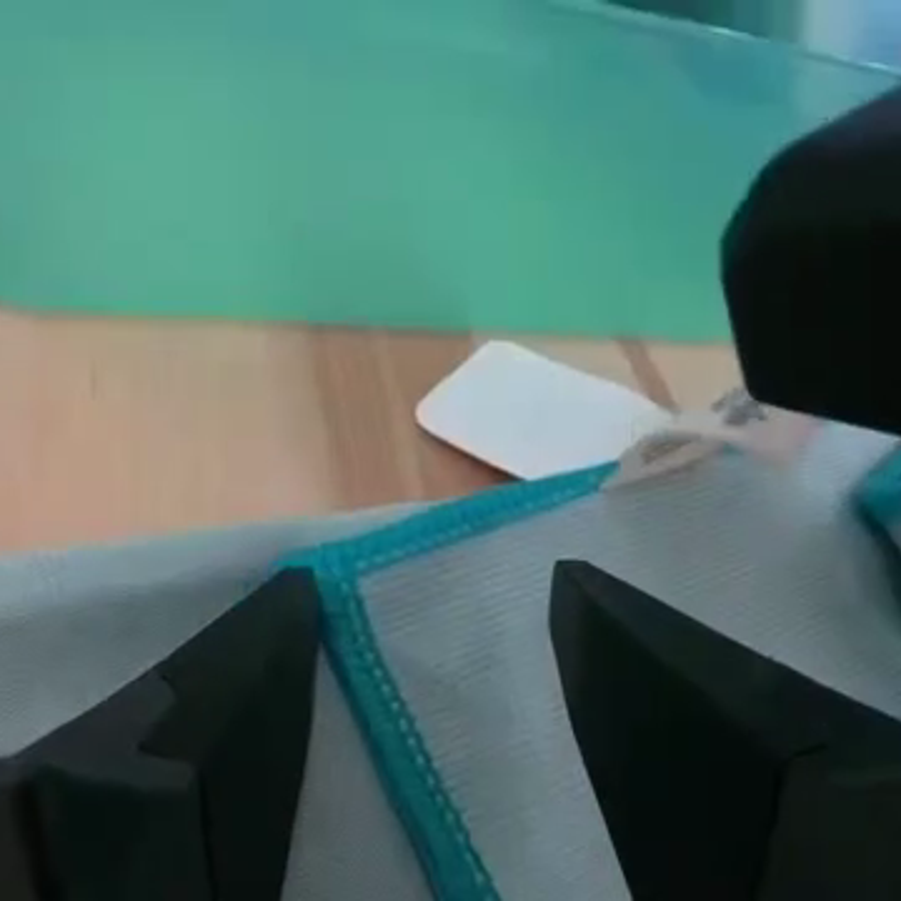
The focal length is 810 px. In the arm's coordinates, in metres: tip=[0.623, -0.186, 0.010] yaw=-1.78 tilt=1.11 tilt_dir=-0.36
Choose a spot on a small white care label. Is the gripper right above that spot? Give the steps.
Small white care label: at (544, 421)
Where the gripper would land: (405, 638)
Gap right in the image: about 0.025 m
Gap up in the image: about 0.044 m
Image right, in the arm's axes = (cos(yaw), sin(yaw)) = (cos(-1.78), sin(-1.78)) = (-0.208, -0.978)
Image up, in the arm's axes = (-sin(yaw), cos(yaw)) = (0.978, -0.208)
Move = gap right * image right + gap up * image up = 0.025 * (-0.208, -0.978) + 0.044 * (0.978, -0.208) = (0.038, -0.034) m
Target = tip + move = (0.623, -0.186) + (0.038, -0.034) = (0.661, -0.220) m
Distance to move = sqrt(0.038^2 + (-0.034)^2) = 0.051 m
Lined up (within 0.02 m)? 0.051 >= 0.02, so no
